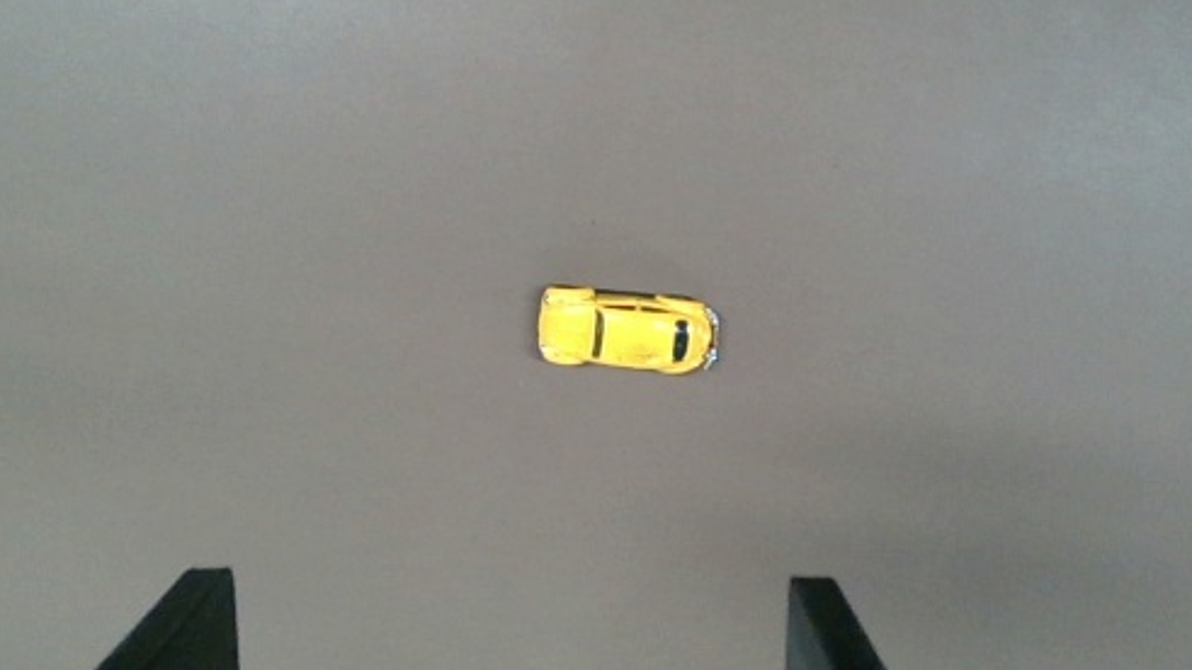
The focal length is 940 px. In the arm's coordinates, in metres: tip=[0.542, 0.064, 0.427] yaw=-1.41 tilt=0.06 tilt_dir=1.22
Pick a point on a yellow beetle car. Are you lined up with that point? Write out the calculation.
Yellow beetle car: pixel (654, 333)
Where the gripper would land: (591, 290)
Error right in the image: about 0.038 m
Error up in the image: about -0.023 m
Image right, in the arm's axes = (cos(yaw), sin(yaw)) = (cos(-1.41), sin(-1.41)) = (0.160, -0.987)
Image up, in the arm's axes = (-sin(yaw), cos(yaw)) = (0.987, 0.160)
Move = error right * image right + error up * image up = 0.038 * (0.160, -0.987) + (-0.023) * (0.987, 0.160) = (-0.017, -0.041) m
New position = tip + move = (0.542, 0.064) + (-0.017, -0.041) = (0.525, 0.023) m
Length of the move = sqrt((-0.017)^2 + (-0.041)^2) = 0.044 m
Lined up (within 0.02 m)? 0.044 >= 0.02, so no
